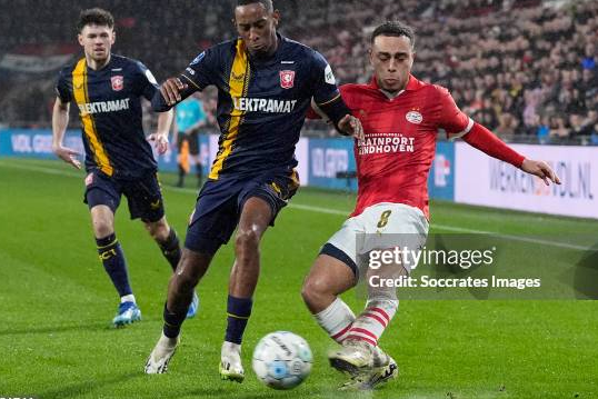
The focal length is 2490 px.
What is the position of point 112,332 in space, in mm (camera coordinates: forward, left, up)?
(15415, 1154, -827)

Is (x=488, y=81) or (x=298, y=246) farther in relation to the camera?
(x=488, y=81)

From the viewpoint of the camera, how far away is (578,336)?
15.6 meters

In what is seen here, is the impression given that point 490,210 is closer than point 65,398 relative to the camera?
No

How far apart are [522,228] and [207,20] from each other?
155 feet

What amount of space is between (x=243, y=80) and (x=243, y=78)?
11mm

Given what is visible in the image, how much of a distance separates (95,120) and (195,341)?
2.70m

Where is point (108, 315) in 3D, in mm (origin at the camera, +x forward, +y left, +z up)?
(17000, 1303, -790)

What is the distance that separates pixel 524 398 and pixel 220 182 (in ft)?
6.38

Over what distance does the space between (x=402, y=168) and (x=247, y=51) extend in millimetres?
973

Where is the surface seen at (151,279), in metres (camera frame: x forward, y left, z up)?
(21.08, 1.25, -0.68)

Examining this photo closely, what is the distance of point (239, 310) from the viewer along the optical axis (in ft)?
39.4

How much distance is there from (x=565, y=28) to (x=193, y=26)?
33503 millimetres

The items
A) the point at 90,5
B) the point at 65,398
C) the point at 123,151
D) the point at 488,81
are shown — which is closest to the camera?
the point at 65,398

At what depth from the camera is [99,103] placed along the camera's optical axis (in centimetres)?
1690

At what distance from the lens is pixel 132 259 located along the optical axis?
23.9 metres

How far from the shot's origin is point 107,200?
1669cm

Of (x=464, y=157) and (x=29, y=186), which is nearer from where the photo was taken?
(x=464, y=157)

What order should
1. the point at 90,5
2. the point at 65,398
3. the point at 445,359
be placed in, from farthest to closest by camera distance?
the point at 90,5 → the point at 445,359 → the point at 65,398

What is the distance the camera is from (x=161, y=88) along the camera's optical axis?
40.4 ft

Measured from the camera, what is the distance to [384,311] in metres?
11.9

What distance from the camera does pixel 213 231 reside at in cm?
1236

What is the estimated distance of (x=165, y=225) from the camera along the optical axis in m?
17.3
